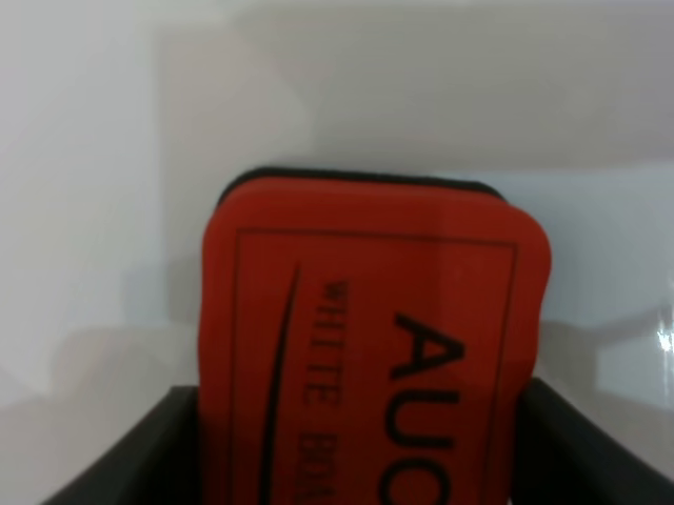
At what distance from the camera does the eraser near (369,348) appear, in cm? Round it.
11 cm

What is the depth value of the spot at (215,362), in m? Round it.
0.11 m

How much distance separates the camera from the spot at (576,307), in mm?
132 mm

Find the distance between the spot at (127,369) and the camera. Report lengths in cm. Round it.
14 cm

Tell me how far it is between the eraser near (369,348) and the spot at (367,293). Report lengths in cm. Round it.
1 cm

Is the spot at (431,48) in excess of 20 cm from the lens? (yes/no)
no

